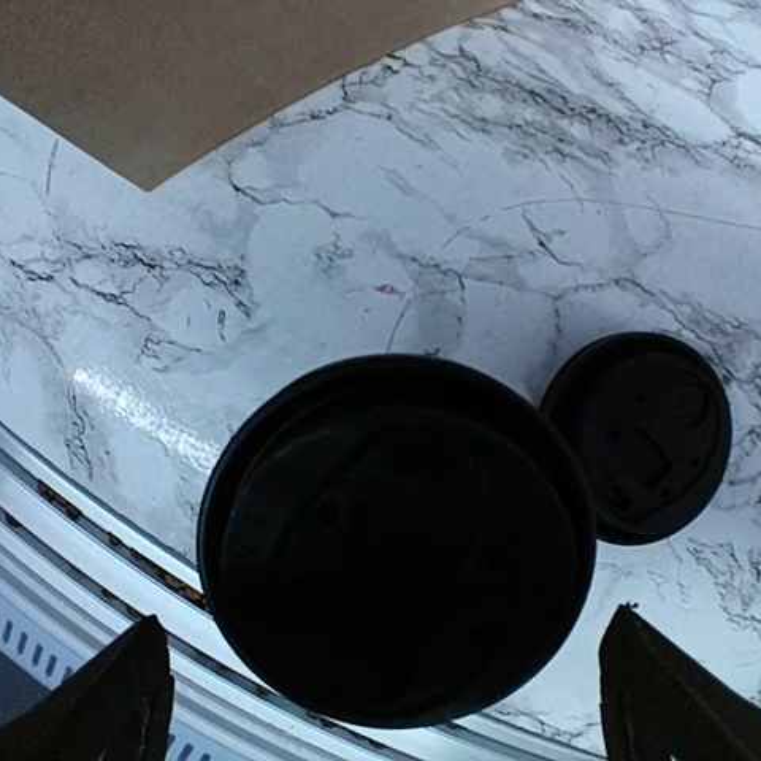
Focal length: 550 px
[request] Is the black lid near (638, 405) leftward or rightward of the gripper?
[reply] Right, no doubt.
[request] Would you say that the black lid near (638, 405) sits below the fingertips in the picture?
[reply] No.
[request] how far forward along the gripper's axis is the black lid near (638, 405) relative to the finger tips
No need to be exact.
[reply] 108 mm or so.
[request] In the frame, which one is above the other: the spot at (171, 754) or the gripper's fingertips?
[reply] In the frame, the gripper's fingertips are above the spot at (171, 754).
